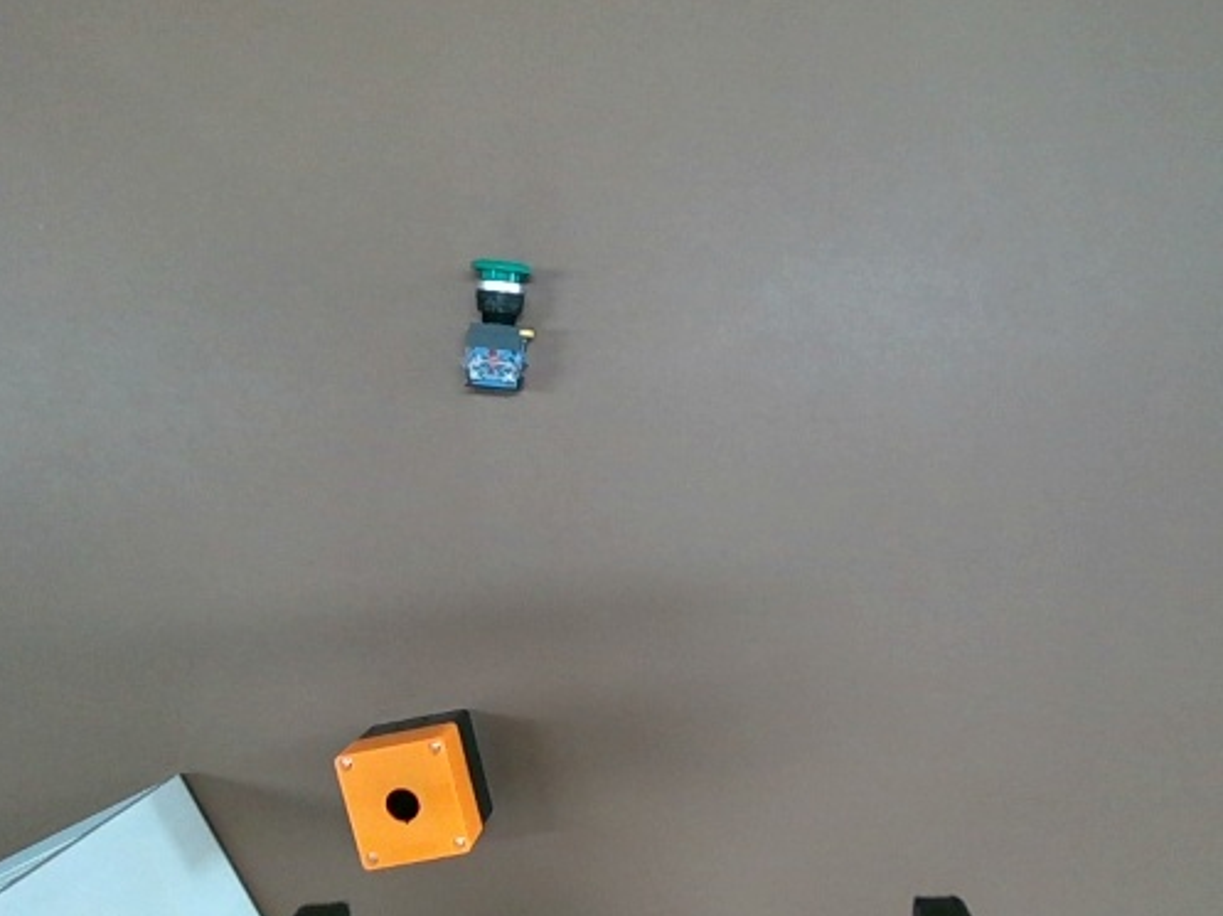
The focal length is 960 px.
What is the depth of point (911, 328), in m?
0.607
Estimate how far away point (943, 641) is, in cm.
63.8
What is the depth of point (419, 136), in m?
0.596
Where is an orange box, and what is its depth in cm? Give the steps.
Pixel: (414, 789)
Edges: (344, 807), (483, 776)
Span in pixels = sqrt((483 - 344)^2 + (807 - 776)^2) = 142 px
Physical span ≈ 8.9 cm
Distance from the camera = focal length * physical span / span in pixels = 960 * 8.9 / 142 = 60.2 cm
